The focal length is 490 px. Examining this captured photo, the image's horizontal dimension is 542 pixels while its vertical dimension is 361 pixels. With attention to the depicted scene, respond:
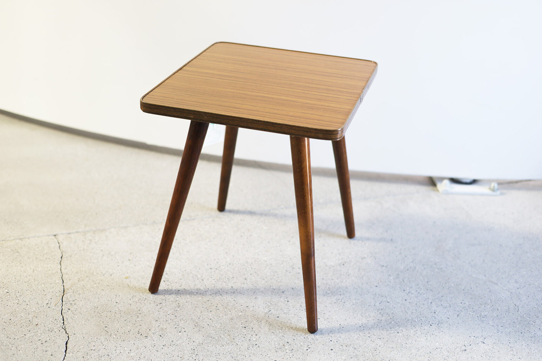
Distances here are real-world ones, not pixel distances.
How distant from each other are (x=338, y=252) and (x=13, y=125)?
4.95ft

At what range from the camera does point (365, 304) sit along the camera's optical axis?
4.12 ft

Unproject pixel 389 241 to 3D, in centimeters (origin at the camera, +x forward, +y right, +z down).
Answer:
(151, 36, 19)

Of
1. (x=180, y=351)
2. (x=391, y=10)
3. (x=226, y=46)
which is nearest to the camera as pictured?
(x=180, y=351)

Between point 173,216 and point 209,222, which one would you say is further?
point 209,222

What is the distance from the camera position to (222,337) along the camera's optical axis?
44.9 inches

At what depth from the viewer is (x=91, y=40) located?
1.83 m

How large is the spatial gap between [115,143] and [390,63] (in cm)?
112

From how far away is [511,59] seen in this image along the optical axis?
5.23 feet

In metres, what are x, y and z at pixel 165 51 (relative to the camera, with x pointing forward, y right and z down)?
(1.77, -0.38, -0.46)

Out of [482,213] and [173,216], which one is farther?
[482,213]

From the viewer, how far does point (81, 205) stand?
1603 millimetres

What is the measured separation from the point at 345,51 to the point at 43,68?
3.84 ft

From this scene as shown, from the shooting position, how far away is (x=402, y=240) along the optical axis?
4.97ft

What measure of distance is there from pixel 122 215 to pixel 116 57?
25.1 inches

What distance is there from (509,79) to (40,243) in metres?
1.55

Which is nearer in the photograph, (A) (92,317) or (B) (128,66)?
(A) (92,317)

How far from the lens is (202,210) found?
5.28 feet

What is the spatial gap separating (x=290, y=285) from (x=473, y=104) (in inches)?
35.6

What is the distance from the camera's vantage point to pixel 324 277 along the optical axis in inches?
53.0

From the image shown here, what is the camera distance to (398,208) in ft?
5.51

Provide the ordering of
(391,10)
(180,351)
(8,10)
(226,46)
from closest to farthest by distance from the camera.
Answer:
(180,351) < (226,46) < (391,10) < (8,10)

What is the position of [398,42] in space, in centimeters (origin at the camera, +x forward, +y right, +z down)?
(161, 42, -45)
